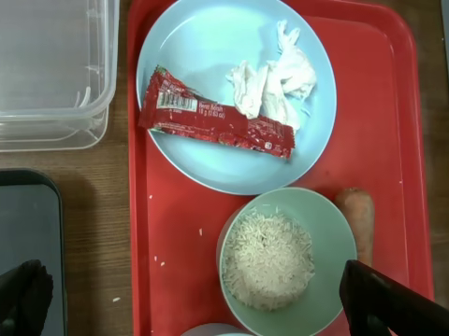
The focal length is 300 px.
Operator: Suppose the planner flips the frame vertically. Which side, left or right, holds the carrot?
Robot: right
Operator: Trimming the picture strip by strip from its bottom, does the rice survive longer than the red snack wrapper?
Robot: no
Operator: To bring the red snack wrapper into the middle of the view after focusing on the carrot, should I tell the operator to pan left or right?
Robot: left
